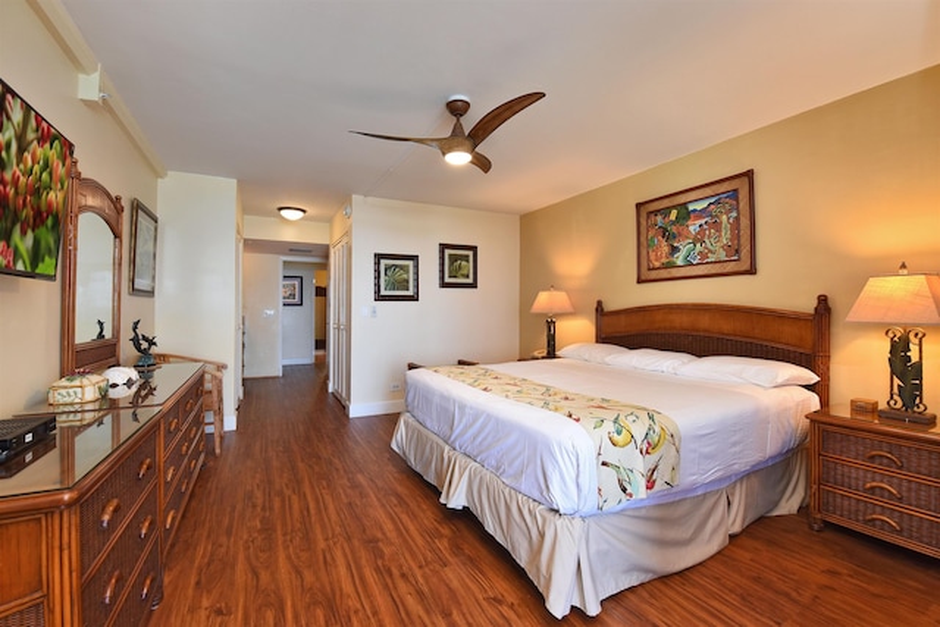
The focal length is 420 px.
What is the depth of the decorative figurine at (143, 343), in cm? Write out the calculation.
Edges: (138, 319), (147, 367)
Real span ≈ 33.2 cm
Apparent span = √((147 - 138)² + (367 - 319)²) = 49 px
Depth = focal length × real span / apparent span = 420 × 33.2 / 49 = 284.6 cm
